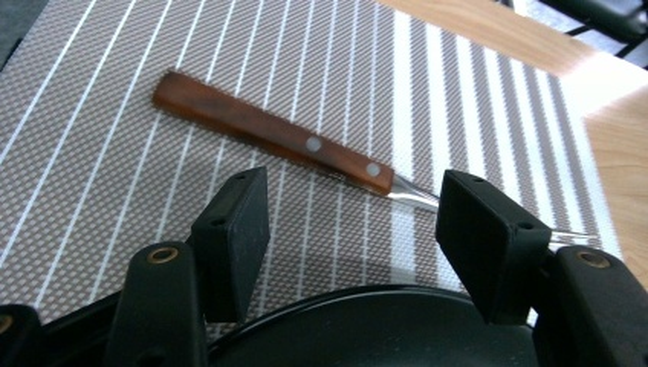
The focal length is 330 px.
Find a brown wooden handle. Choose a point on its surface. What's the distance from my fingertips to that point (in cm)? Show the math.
Where the fingertips would meet: pixel (352, 205), depth ≈ 11.4 cm
Brown wooden handle: pixel (190, 100), depth ≈ 12.6 cm
Forward = object depth - fingertip depth = 12.6 - 11.4 = 1.2 cm
Right of the fingertips ≈ -6.0 cm
Down from the fingertips ≈ -3.9 cm
Distance = √(forward² + right² + down²) = √(1.2² + (-6.0)² + (-3.9)²) = 7.3 cm
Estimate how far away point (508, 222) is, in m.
0.07
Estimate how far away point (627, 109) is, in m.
0.26
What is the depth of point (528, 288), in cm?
7.5
